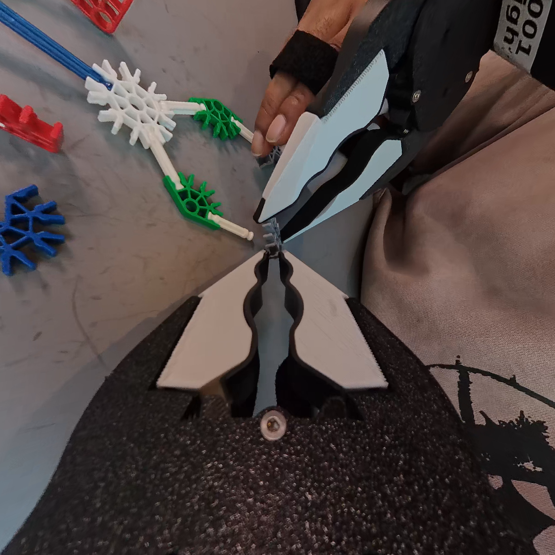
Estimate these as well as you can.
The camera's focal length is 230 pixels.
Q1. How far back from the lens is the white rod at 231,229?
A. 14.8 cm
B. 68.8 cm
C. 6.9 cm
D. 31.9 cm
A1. A.

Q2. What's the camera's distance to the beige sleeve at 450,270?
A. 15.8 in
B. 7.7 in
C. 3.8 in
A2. B.

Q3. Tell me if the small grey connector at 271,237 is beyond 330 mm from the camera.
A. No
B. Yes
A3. A.

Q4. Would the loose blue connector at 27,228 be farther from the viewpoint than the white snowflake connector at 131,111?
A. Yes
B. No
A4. B.

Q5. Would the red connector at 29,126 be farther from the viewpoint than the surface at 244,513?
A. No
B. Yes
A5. B.

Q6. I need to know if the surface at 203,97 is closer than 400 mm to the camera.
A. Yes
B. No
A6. A.

